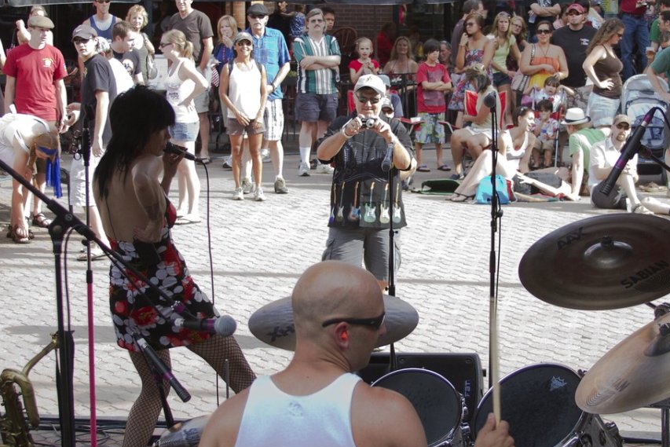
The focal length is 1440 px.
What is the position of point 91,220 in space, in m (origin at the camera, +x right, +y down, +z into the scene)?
(-1.94, -0.03, 11.71)

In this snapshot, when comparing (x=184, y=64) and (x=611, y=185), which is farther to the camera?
(x=184, y=64)

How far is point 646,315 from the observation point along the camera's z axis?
1000cm

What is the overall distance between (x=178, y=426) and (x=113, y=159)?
1.18m

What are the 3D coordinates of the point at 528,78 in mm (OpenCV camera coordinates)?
(2216, -1667, 16408)

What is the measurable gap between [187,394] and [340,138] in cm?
256

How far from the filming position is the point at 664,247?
4838 mm

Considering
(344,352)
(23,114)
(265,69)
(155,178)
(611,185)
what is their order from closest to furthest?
(344,352), (611,185), (155,178), (23,114), (265,69)

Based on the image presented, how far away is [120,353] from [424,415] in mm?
3584

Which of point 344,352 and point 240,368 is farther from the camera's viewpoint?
point 240,368

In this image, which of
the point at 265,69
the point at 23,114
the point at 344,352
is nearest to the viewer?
the point at 344,352

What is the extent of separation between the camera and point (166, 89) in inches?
569

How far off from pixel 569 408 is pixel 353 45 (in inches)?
667

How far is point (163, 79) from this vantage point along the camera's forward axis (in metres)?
14.5

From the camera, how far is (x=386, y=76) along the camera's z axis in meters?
17.6

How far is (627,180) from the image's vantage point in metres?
14.0

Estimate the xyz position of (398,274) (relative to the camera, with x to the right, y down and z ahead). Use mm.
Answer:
(485, 387, 10952)

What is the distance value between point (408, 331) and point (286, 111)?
1575cm

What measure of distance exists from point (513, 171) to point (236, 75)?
303 cm

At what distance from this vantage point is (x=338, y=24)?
25372 millimetres

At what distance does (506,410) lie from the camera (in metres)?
5.81

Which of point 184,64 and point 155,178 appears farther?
point 184,64

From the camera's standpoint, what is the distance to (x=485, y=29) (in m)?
19.9
